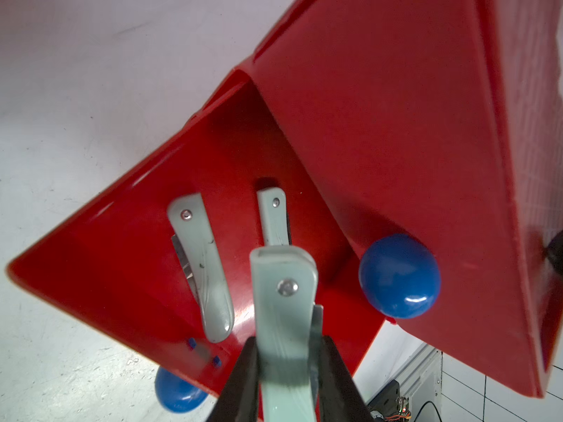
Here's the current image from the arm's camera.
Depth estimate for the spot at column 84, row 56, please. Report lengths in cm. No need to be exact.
Around 17 centimetres.
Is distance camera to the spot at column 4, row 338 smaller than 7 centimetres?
No.
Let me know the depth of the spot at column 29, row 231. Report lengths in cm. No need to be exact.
Its depth is about 17 centimetres.
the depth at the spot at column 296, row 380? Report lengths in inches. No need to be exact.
I'd estimate 3 inches.
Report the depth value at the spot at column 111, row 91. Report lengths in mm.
It's 184 millimetres away.
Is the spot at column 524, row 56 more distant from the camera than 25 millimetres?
Yes.
